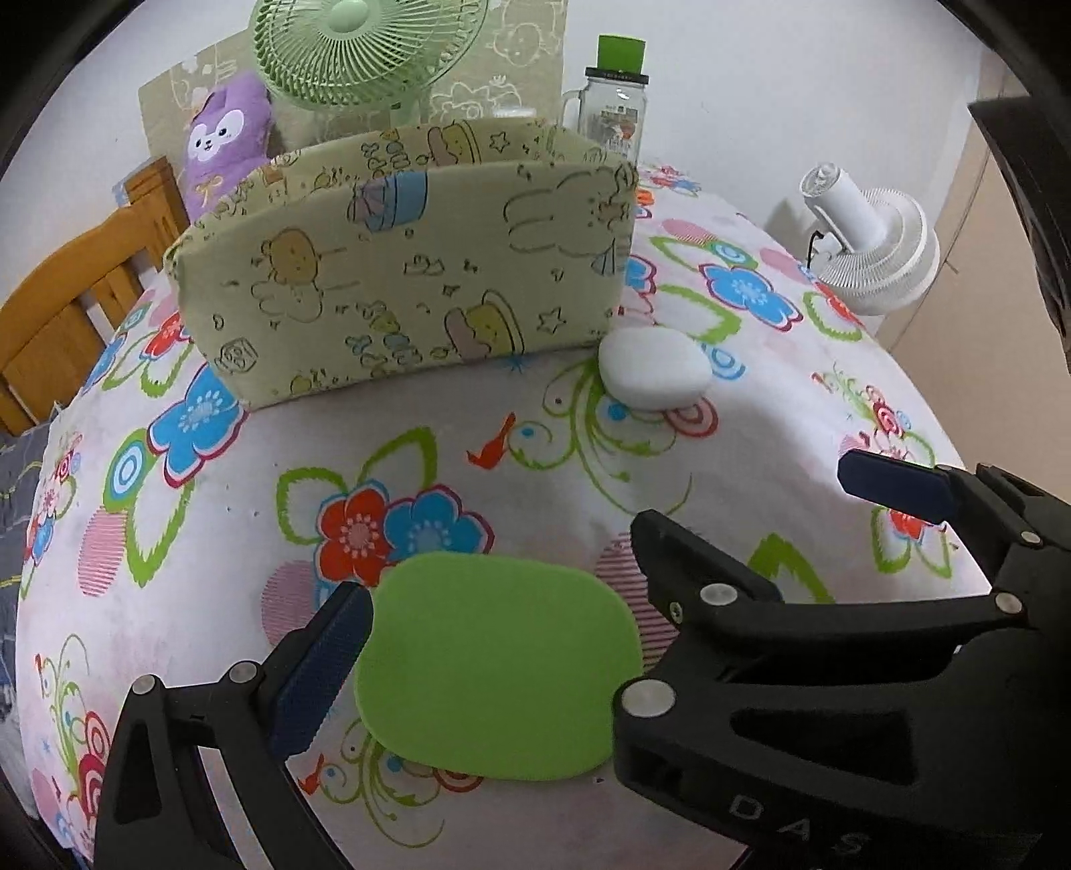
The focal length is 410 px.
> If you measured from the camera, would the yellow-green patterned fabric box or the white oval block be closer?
The yellow-green patterned fabric box.
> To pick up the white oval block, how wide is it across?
Around 5.3 centimetres.
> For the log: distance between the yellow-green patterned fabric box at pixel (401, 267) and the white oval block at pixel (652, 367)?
Around 11.4 centimetres.
